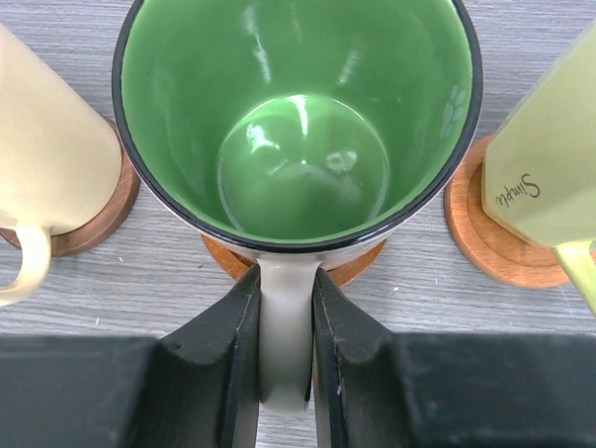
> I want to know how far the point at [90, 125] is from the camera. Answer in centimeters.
19.0 cm
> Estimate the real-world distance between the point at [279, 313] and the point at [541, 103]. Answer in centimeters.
12.0 cm
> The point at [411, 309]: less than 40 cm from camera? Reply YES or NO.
YES
